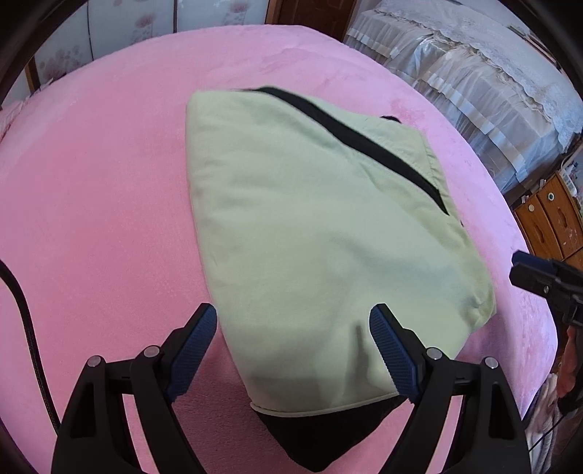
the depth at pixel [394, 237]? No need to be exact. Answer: 0.17 meters
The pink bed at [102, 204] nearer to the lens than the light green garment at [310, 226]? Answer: No
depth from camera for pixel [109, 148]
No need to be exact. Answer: 0.21 meters
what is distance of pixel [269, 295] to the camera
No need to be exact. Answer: 0.13 meters
